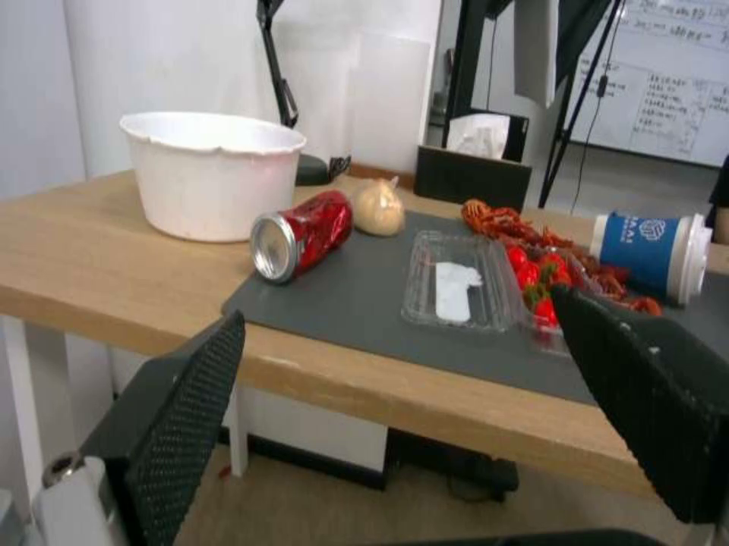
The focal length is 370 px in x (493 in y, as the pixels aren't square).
- Say the depth of the surface at (21, 146). I need it in m.
- 0.86 m
- Depth reading at the surface at (627, 201) in m?
- 2.65 m
- I'm trying to figure out if the surface at (332, 160) or the surface at (269, 313) is closer to the camera. Which?
- the surface at (269, 313)
